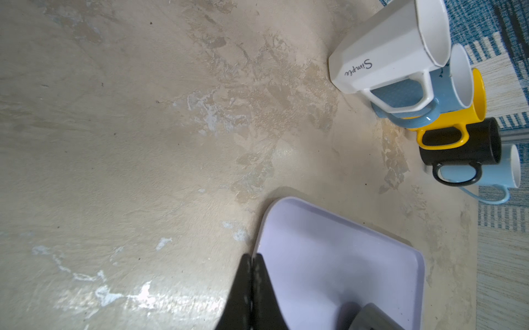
- Imagine someone sliding the handle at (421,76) over to the lilac tray at (333,263). Right or left, in the image?
a: right
b: left
- b
- Along the horizontal axis, is the pale-blue ceramic mug at (447,85) left of the end effector?
a: No
b: Yes
- a
- Please indicate whether the gripper jaws are to the right or left of the white mug at (399,46) in the image.
a: right
b: left
- b
